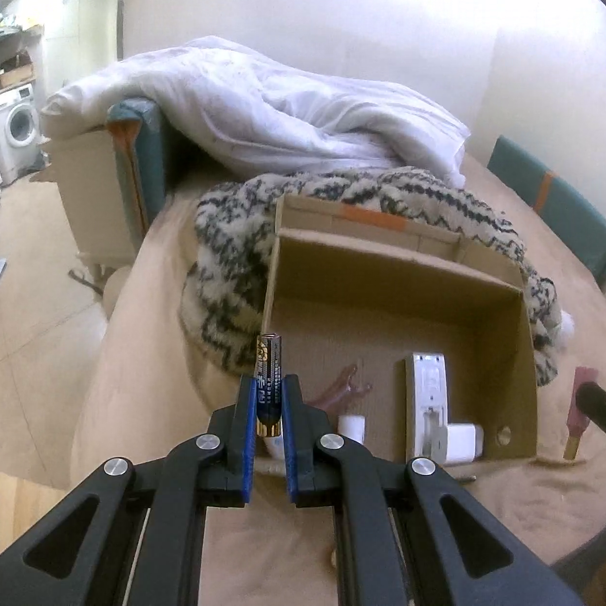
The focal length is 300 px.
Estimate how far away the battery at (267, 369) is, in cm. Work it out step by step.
Real size ≈ 4.2 cm
Edge pixels: (267, 333), (267, 436)
Apparent size = 436 - 333 = 103 px
Distance = focal length × real size / apparent size = 300 × 4.2 / 103 = 12.2 cm
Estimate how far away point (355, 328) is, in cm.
33.0
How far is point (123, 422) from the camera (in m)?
0.26
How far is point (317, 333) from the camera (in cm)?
32.5
